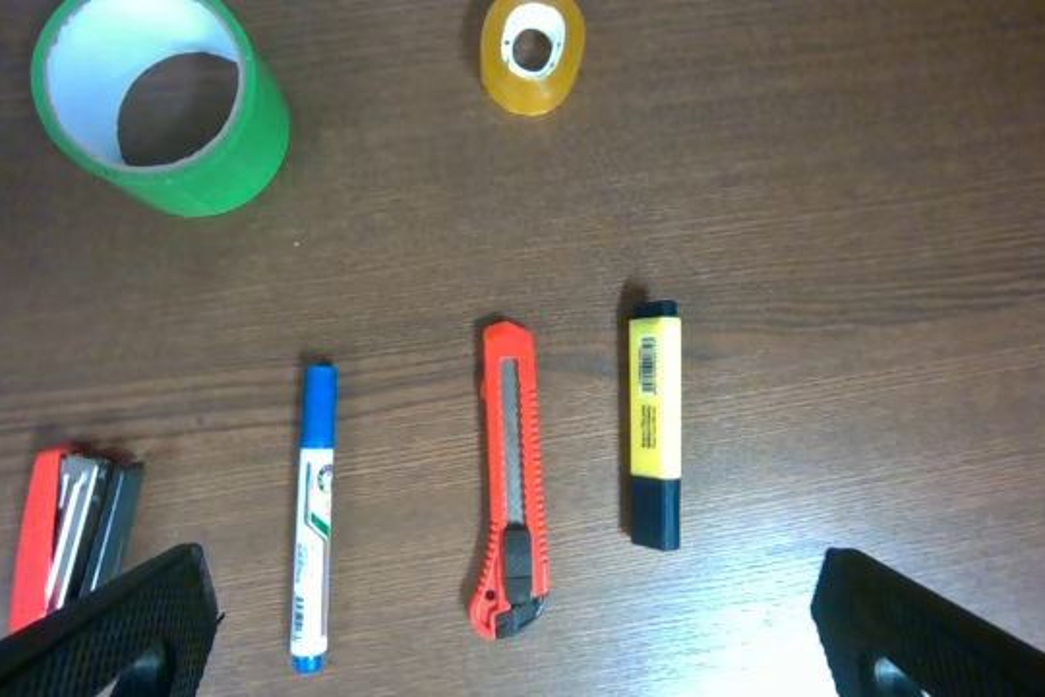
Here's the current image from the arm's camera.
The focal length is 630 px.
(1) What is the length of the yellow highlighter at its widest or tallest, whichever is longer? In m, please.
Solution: 0.115
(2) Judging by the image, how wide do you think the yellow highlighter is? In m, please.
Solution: 0.022
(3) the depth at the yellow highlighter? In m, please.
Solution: 0.296
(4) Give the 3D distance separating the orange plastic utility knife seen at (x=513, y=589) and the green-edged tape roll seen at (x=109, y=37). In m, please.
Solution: 0.308
